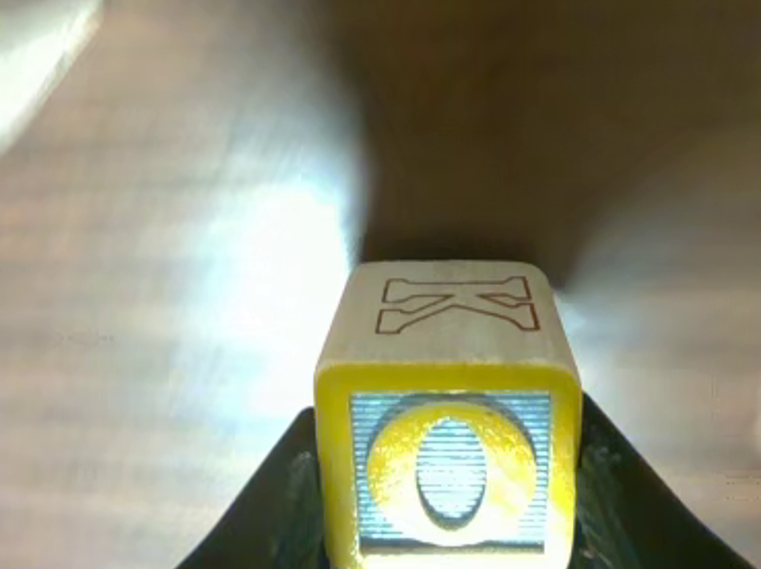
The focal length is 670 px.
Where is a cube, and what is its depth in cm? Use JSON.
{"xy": [448, 398], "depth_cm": 7.7}
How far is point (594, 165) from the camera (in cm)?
9.9
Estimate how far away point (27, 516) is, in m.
0.139
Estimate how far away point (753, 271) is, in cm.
10.6
